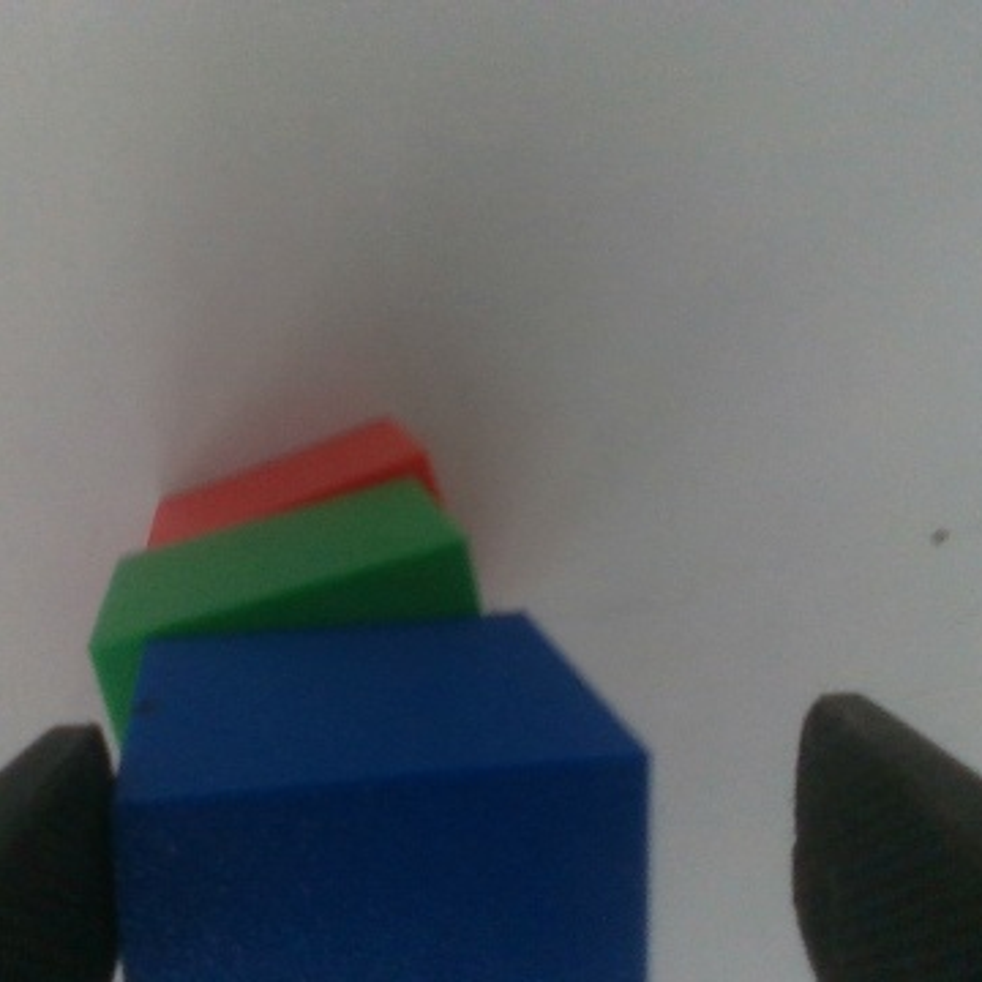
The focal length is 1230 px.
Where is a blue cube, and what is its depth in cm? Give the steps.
Pixel: (383, 800)
Edges: (115, 799), (645, 799)
Apparent size = 645 − 115 = 530 px
Actual size ≈ 5.6 cm
Distance from the camera = focal length × actual size / apparent size = 1230 × 5.6 / 530 = 13.0 cm
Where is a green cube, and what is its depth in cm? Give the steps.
Pixel: (358, 560)
Edges: (94, 658), (460, 529)
Apparent size = √((460 − 94)² + (658 − 529)²) = 388 px
Actual size ≈ 5.5 cm
Distance from the camera = focal length × actual size / apparent size = 1230 × 5.5 / 388 = 17.4 cm
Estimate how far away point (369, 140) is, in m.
0.24
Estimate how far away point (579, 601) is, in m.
0.26
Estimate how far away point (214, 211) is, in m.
0.23
